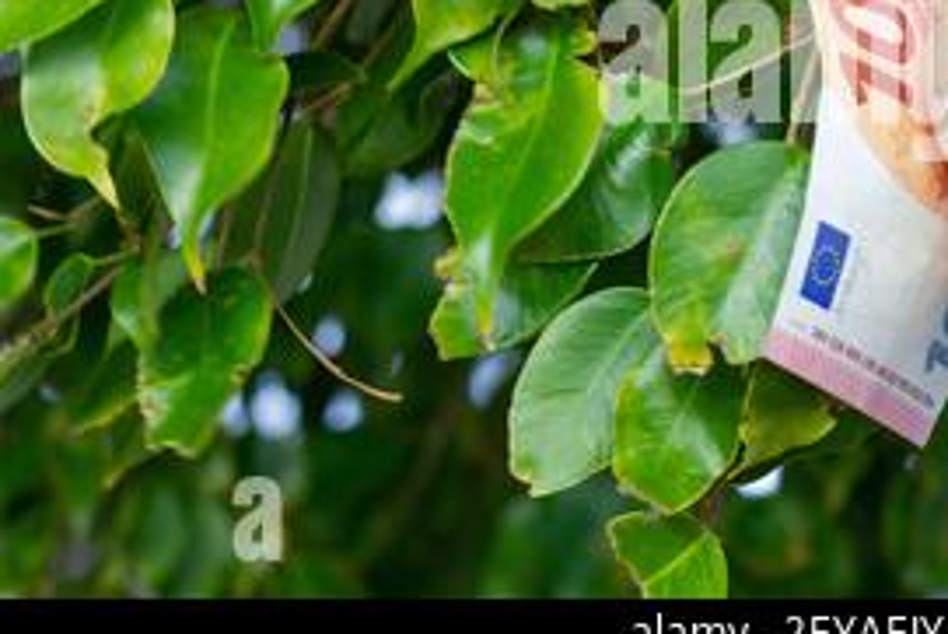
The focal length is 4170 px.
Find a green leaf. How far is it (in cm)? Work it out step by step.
Pixel: (515, 155)
Edge pixels: (477, 334), (561, 26)
Size in pixels = √((561 - 477)² + (334 - 26)²) = 319 px
Actual size ≈ 6.8 cm
Depth = focal length · actual size / size in pixels = 4170 · 6.8 / 319 = 88.9 cm
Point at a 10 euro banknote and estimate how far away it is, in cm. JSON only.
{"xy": [876, 127], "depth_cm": 86.8}
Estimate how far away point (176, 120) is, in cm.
89.8
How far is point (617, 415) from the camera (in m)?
0.888
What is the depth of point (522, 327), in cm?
91.0
